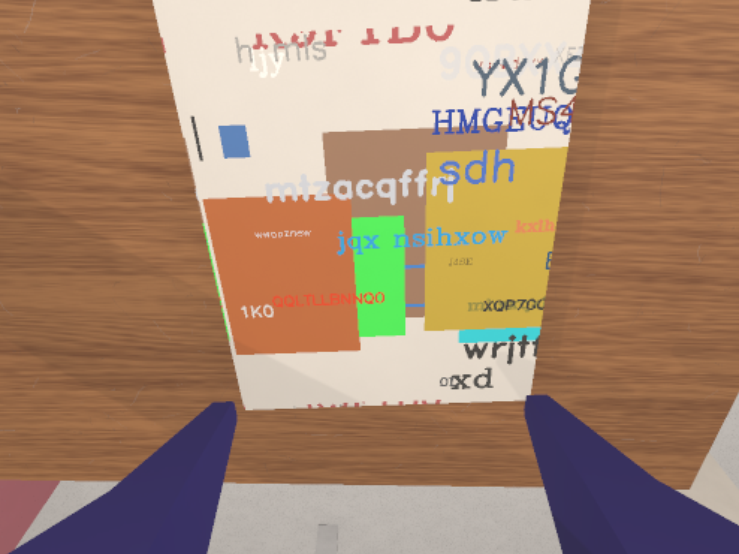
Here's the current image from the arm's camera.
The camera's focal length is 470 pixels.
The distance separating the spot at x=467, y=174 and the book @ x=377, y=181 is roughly 34 mm.
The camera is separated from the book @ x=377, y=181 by 182 mm.
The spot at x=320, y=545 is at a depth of 1732 mm.
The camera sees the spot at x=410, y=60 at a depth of 162 mm.
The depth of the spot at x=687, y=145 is 200 mm.
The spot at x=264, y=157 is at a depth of 178 mm.
